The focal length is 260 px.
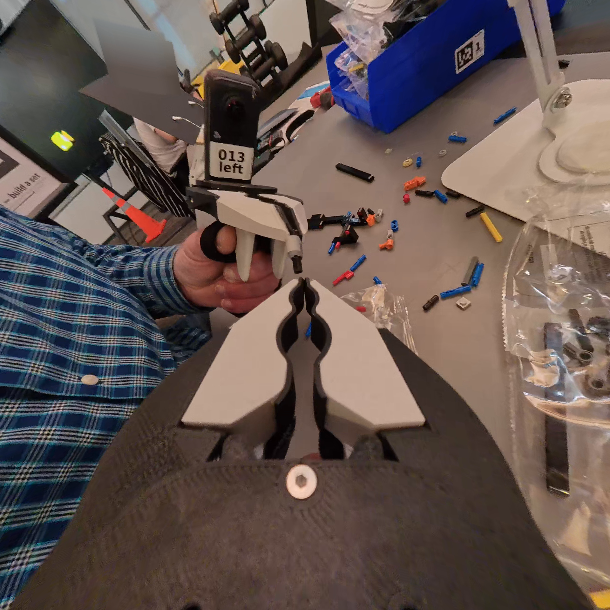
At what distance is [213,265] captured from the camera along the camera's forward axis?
24.2 cm

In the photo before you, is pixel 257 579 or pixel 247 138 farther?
pixel 247 138

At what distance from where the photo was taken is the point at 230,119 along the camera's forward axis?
218mm

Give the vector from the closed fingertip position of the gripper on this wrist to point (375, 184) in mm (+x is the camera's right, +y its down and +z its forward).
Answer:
(101, -160, 217)

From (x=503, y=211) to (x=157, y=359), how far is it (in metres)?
0.38

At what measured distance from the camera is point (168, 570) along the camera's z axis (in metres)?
0.04

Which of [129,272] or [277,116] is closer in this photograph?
[129,272]

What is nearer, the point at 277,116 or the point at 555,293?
the point at 555,293

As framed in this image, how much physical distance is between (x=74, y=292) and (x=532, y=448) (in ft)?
1.28

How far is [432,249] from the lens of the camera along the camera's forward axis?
263mm

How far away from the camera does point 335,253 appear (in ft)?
1.10

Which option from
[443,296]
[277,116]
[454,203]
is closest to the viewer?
[443,296]

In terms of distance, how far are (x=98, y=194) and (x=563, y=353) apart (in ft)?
16.02

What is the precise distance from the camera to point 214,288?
24.7cm

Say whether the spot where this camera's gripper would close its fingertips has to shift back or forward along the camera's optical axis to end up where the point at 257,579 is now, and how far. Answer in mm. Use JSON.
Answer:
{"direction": "back", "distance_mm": 114}

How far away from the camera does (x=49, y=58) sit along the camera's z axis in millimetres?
2354

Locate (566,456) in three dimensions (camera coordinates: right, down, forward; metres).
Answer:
(0.145, 0.084, 0.142)

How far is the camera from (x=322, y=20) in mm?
1059

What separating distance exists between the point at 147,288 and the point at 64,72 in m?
3.70

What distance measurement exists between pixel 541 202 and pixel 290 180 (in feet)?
1.37

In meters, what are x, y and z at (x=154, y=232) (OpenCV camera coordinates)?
(-1.945, -0.941, 3.302)

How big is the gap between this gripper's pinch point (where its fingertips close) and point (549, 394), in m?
0.17

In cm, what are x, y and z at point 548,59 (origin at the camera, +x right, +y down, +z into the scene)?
(21.2, -21.3, 22.3)

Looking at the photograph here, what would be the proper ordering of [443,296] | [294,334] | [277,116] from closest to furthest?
[294,334], [443,296], [277,116]

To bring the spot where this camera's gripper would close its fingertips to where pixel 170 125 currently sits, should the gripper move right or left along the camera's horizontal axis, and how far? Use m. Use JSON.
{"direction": "left", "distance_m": 0.415}

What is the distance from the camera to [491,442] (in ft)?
0.20

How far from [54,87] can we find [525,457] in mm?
4072
